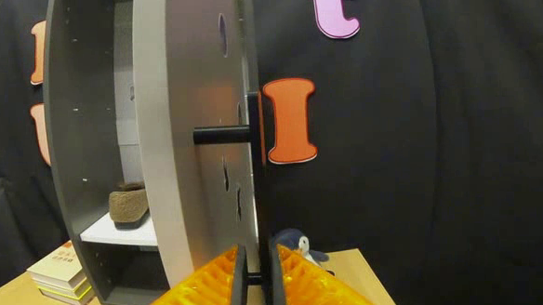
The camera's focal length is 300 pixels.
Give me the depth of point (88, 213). It's about 0.542 metres away.
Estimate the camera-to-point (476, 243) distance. 0.830 metres.
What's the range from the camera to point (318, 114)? Roughly 0.919 metres from the viewpoint.
